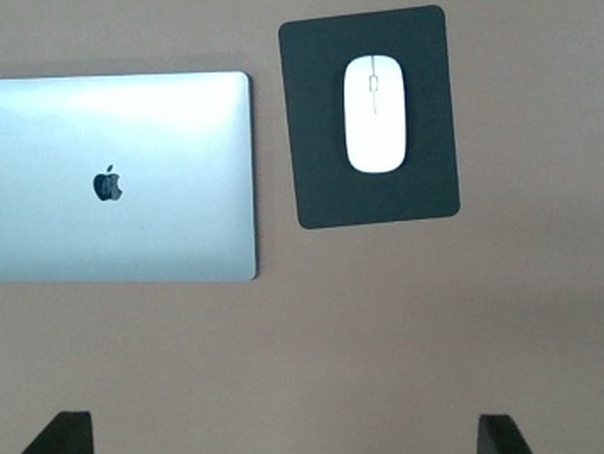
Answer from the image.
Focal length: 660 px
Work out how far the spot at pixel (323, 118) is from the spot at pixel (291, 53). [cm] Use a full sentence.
The spot at pixel (323, 118) and the spot at pixel (291, 53) sit about 7.2cm from each other.
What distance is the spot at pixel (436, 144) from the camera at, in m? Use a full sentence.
The spot at pixel (436, 144) lies at roughly 0.644m from the camera.
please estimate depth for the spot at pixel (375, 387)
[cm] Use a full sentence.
The depth of the spot at pixel (375, 387) is 69.1cm.
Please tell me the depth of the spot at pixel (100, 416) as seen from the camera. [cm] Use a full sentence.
The estimated depth of the spot at pixel (100, 416) from the camera is 72.6cm.
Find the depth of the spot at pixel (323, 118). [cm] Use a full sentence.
In camera coordinates, the spot at pixel (323, 118) has a depth of 65.2cm.
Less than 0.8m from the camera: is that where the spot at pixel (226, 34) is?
Yes.
